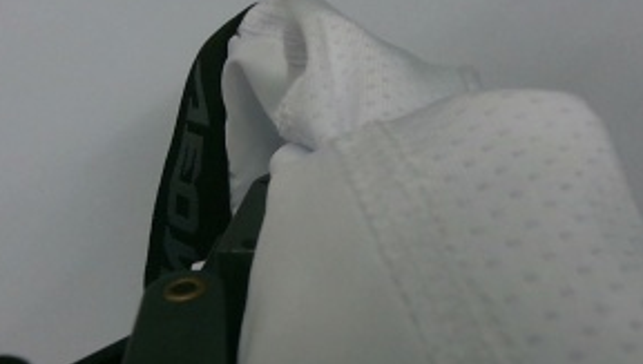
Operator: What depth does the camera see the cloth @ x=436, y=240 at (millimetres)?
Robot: 67 mm.
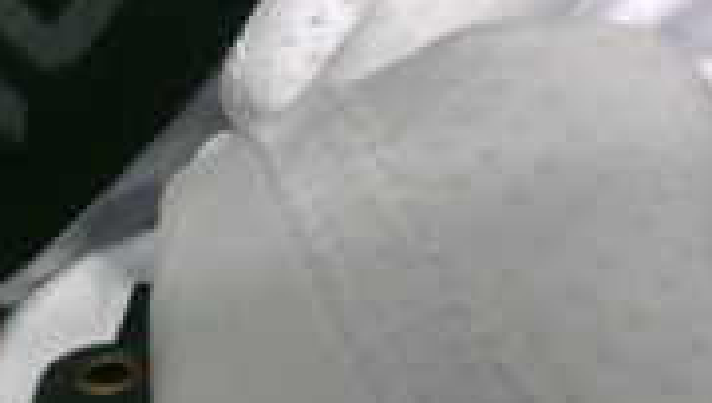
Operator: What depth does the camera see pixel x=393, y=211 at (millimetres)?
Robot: 74 mm.
